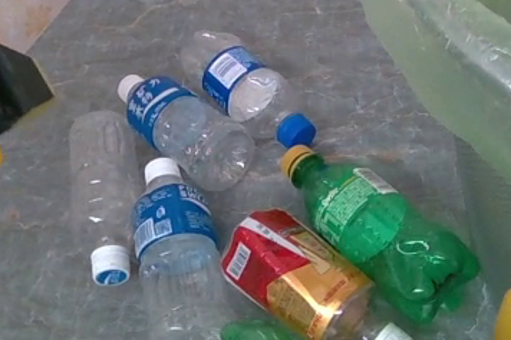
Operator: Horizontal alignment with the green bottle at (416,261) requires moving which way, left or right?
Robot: Right, that's it.
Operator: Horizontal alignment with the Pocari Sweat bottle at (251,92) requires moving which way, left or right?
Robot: Right, that's it.
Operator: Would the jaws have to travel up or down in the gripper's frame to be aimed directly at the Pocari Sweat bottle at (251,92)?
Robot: It's down in the gripper's frame.
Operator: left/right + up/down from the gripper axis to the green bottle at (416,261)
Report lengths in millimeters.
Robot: It's 124 mm right and 165 mm down in the gripper's frame.
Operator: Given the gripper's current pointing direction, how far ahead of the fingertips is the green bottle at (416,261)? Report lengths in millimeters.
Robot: The green bottle at (416,261): 197 mm.
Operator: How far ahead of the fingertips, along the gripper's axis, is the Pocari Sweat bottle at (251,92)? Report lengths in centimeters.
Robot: It's 37.6 cm.
